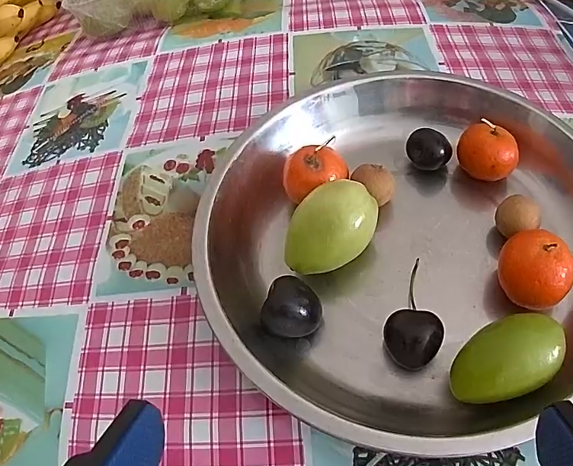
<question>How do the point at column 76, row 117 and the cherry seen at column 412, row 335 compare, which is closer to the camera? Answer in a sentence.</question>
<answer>I'd say the cherry seen at column 412, row 335.</answer>
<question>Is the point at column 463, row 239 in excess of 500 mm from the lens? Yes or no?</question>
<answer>no</answer>
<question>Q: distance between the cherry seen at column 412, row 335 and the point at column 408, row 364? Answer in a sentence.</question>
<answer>It's about 14 mm.</answer>
